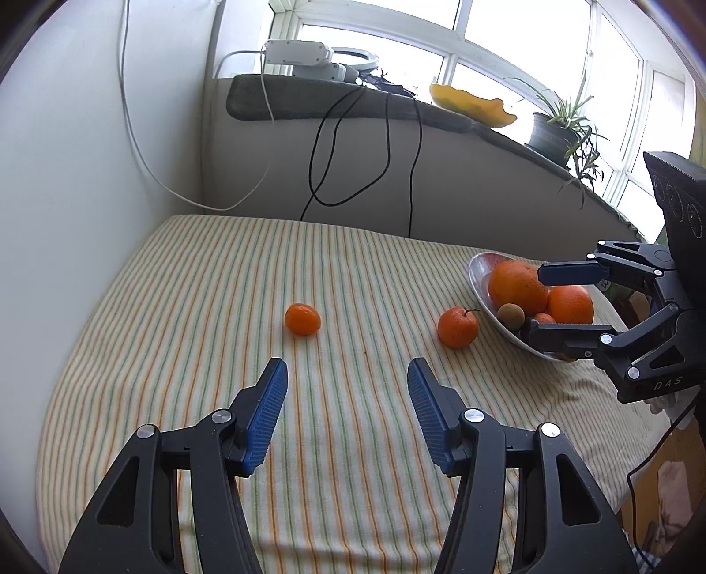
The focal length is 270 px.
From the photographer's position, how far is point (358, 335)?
0.224m

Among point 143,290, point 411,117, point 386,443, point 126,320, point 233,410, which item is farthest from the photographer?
point 411,117

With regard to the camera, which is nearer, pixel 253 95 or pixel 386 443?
pixel 386 443

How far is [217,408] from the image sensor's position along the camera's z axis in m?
0.149

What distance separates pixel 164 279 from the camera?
222 mm

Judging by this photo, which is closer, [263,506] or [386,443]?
[263,506]

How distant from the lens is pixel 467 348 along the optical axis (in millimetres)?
235

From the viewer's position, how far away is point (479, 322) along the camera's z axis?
0.872ft

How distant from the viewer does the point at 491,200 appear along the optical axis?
488mm

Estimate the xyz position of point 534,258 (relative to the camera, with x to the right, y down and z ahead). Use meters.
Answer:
(0.503, -0.092, 0.597)

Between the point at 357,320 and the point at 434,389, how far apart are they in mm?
149

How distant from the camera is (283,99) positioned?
0.341 meters

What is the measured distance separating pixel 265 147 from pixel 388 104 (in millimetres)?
216

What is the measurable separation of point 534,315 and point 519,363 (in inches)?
2.14

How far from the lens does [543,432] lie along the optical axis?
0.058 metres

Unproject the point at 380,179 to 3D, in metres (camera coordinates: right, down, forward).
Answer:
(0.057, -0.198, 0.443)

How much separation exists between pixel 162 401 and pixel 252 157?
397 mm

